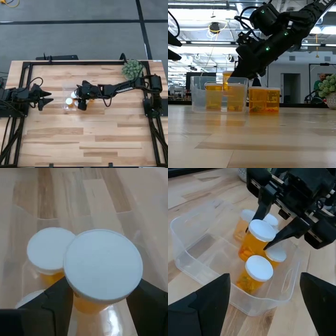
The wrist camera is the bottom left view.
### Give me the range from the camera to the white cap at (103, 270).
about 8.3 centimeters

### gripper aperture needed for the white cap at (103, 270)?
about 4.5 centimeters

